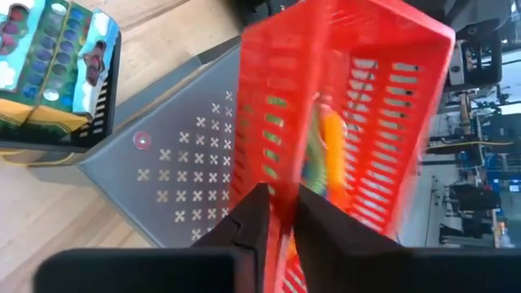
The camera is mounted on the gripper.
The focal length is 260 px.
**How far is the black basket located at <24, 138> from where the fingertips are? Measure in cm. Just the number.**
19.4

**What's the approach distance from the fingertips to the red basket located at <359, 50>? Measure in cm. Just the number.**
8.5

**Quick one: lateral offset from the jaws to the red basket located at <359, 50>? Measure in cm.**
right by 5.4

